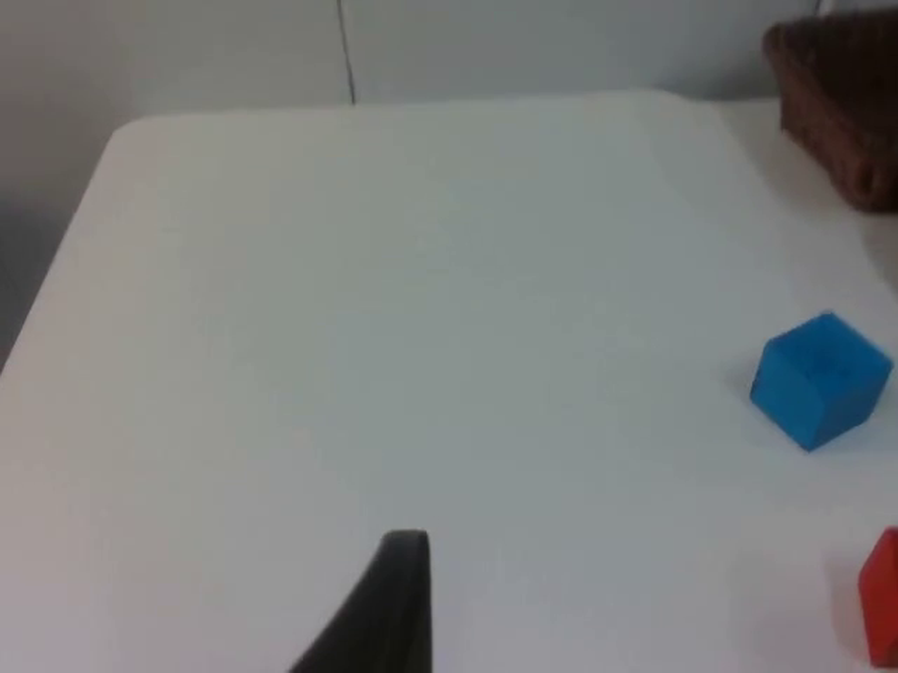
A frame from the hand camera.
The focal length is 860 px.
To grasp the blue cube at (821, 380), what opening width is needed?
I'd put it at 72 millimeters.
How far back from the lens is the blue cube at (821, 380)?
About 476 millimeters from the camera.
